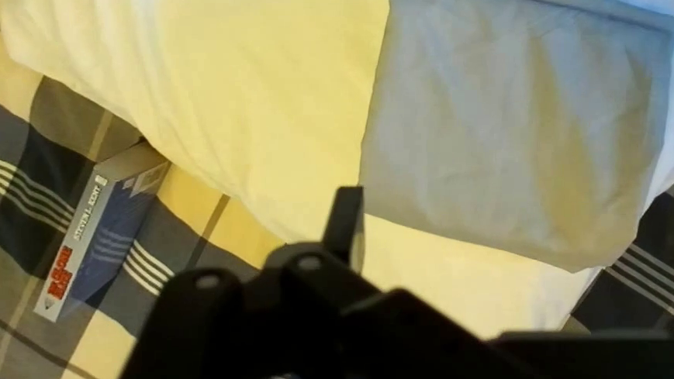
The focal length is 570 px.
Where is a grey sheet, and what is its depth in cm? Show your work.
Position in the image: (514, 132)
Edge pixels: (377, 72), (664, 126)
Apparent span = sqrt((664 - 377)**2 + (126 - 72)**2) = 292 px
Real span ~ 20.6 cm
Distance = focal length * real span / apparent span = 570 * 20.6 / 292 = 40.2 cm
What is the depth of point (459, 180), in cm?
41.2
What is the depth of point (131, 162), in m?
0.557
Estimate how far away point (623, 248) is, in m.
0.414
